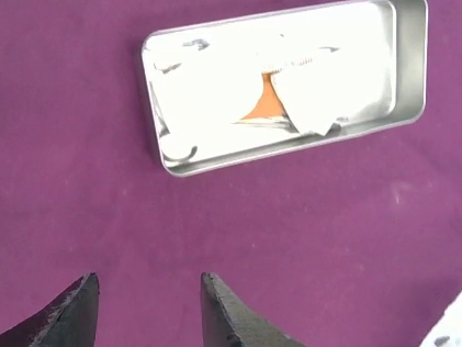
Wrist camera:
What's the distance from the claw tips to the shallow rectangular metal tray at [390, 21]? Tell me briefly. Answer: The fingertips are 27.9 cm from the shallow rectangular metal tray at [390, 21].
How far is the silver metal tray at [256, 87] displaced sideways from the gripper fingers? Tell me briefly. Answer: Probably 6.5 cm right.
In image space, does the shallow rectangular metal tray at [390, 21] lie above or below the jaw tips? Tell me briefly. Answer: In the photo, the shallow rectangular metal tray at [390, 21] is above the jaw tips.
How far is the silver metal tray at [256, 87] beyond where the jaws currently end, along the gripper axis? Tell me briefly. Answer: Approximately 17.2 cm.
